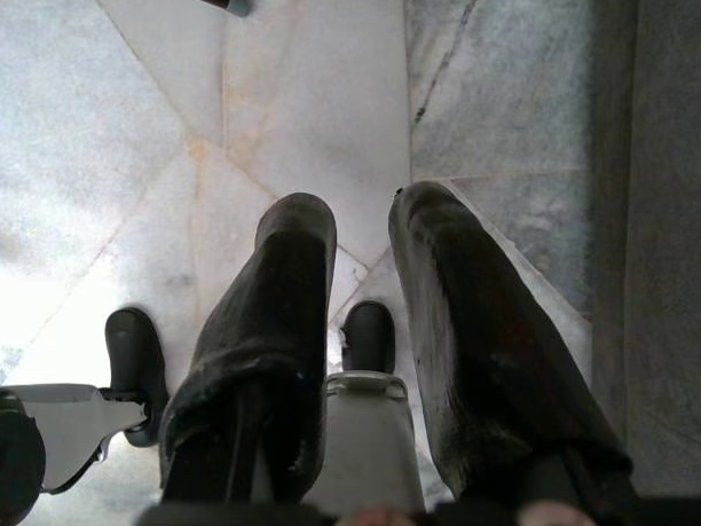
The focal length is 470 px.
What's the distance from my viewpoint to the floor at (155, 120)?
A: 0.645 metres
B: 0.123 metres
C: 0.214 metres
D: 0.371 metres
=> A
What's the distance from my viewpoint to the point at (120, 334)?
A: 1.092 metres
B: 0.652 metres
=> B
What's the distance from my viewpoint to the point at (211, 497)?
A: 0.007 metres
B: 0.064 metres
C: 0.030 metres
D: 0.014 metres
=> B
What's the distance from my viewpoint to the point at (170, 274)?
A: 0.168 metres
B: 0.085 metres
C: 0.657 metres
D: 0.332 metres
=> C
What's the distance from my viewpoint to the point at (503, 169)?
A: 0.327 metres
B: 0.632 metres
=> B
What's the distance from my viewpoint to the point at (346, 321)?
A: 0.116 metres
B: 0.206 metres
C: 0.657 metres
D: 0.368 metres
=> C
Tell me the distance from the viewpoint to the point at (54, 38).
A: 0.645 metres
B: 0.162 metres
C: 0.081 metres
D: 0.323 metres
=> A
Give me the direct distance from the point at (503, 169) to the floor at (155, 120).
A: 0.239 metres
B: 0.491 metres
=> B
